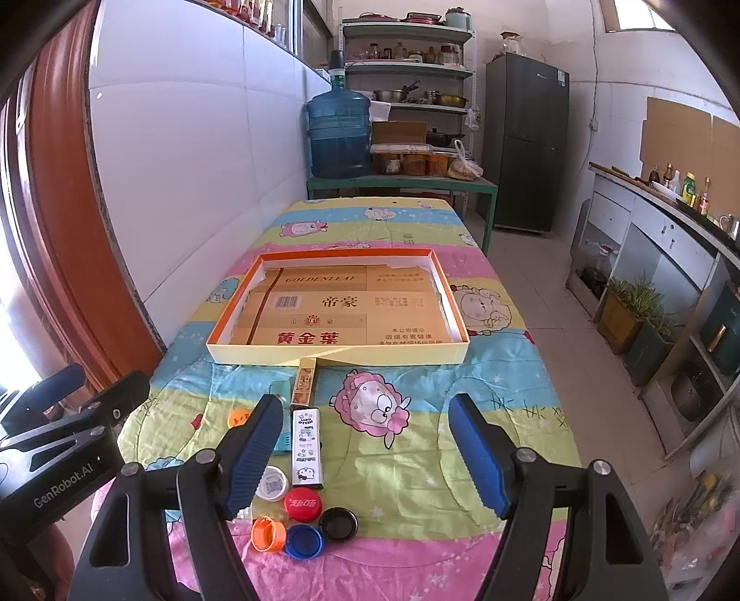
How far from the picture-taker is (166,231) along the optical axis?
1.059 feet

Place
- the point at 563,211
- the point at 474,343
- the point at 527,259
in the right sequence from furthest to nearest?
the point at 563,211
the point at 527,259
the point at 474,343

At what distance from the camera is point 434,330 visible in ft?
1.16

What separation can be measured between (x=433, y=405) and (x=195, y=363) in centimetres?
29.0

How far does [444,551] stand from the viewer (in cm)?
15.9

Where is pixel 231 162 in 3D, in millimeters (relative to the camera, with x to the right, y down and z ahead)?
(-282, -335, 472)

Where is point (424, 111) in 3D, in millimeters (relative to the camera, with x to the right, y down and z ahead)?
(468, -1710, 1791)

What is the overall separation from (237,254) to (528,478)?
0.61 metres

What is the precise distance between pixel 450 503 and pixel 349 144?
47.98 inches

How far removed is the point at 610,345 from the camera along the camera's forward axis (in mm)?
993

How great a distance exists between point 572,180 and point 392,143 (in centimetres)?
169.6

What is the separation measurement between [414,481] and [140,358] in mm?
358

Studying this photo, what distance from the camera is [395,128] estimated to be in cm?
103.2

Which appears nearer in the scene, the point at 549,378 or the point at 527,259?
the point at 549,378

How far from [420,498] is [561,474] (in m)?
0.17

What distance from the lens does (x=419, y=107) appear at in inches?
64.86

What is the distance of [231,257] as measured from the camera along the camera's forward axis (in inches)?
20.74

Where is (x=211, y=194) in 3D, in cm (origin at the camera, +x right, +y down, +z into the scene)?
(-28.5, -23.6, 42.5)

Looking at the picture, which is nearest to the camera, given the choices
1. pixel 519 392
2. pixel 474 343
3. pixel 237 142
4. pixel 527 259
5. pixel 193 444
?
pixel 193 444

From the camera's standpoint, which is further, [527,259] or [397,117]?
[397,117]

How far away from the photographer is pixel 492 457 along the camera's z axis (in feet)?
0.24

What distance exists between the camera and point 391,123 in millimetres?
1016

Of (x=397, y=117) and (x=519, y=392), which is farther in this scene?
(x=397, y=117)
